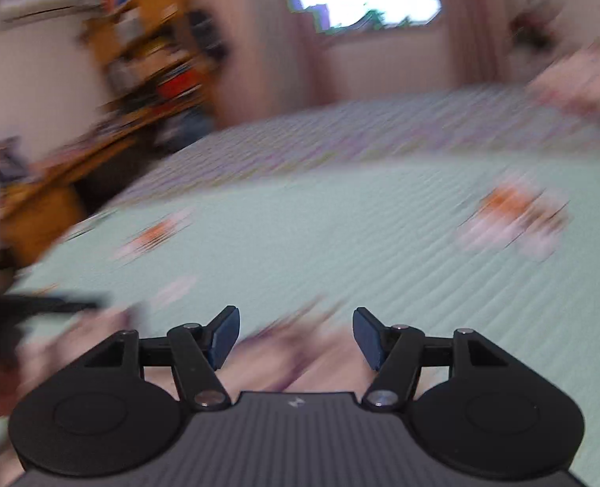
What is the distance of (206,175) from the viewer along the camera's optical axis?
796 mm

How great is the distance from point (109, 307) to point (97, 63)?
2645mm

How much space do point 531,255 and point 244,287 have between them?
0.322 meters

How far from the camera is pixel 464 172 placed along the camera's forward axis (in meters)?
0.417

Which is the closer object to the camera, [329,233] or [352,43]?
[329,233]

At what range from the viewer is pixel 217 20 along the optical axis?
1.698 m

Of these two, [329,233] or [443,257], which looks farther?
[329,233]

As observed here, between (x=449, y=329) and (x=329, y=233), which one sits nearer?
(x=449, y=329)

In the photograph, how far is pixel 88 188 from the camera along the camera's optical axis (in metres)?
1.489

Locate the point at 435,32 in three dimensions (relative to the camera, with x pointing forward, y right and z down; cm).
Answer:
(152.8, 96.4, -149.3)

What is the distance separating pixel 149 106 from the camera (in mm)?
1913

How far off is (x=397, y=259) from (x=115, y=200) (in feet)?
3.352

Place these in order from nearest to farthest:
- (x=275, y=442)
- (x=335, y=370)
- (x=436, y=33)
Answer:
(x=275, y=442)
(x=335, y=370)
(x=436, y=33)

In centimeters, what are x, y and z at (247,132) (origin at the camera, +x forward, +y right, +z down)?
(120.0, -22.6, -48.0)

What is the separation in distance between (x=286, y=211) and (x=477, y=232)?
285 mm

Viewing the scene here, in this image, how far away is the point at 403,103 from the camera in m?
0.957

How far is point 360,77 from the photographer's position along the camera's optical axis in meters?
1.888

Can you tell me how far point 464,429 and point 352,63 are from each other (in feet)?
7.469

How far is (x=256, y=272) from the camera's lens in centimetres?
35.0

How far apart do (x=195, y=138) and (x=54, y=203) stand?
46.48 inches

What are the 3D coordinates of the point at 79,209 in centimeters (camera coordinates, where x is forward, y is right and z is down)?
(133.2, -126.0, -19.4)

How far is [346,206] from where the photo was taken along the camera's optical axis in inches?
16.84

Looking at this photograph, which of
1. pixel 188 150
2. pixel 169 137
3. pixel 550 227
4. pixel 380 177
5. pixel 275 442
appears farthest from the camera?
pixel 169 137
